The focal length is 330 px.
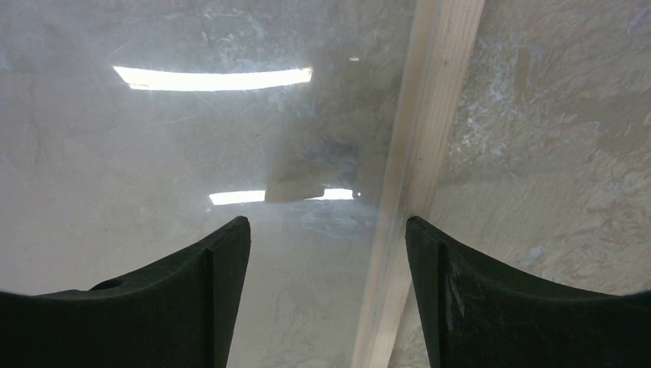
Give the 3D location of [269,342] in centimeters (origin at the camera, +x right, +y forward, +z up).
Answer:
(-4.3, 22.6, -10.4)

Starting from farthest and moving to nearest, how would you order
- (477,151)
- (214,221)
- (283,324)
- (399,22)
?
(283,324)
(214,221)
(477,151)
(399,22)

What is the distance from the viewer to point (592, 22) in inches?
5.04

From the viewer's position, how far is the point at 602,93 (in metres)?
0.140

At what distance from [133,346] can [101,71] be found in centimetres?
13.4

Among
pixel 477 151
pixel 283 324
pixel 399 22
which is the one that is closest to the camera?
pixel 399 22

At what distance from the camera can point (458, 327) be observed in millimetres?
89

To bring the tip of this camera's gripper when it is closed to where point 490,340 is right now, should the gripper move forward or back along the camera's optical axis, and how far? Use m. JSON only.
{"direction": "back", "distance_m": 0.079}

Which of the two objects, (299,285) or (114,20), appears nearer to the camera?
(114,20)

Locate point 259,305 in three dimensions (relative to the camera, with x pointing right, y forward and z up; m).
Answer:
(-0.045, 0.210, -0.073)

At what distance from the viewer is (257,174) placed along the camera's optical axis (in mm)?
166

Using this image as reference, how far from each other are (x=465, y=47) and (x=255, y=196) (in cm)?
11.8

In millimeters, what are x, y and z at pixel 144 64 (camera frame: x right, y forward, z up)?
(-81, 143, 55)

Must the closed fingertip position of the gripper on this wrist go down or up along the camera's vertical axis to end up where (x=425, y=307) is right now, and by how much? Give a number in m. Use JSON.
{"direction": "down", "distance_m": 0.027}

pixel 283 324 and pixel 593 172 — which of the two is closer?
pixel 593 172

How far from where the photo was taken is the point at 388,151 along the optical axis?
158 mm

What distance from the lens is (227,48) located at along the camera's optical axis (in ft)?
0.456

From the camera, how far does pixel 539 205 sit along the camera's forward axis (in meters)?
0.167

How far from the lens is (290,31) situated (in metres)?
0.135

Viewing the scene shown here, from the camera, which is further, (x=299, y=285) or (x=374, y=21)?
(x=299, y=285)

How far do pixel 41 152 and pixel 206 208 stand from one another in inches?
3.35

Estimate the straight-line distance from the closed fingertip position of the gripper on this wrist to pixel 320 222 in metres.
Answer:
0.029

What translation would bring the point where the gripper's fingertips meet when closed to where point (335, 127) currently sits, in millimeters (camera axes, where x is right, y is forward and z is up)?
(3, 4, 44)

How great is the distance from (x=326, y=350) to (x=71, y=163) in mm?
189

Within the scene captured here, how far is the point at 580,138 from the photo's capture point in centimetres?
15.0

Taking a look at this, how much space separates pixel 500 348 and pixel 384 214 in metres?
0.108

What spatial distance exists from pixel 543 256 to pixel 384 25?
149mm
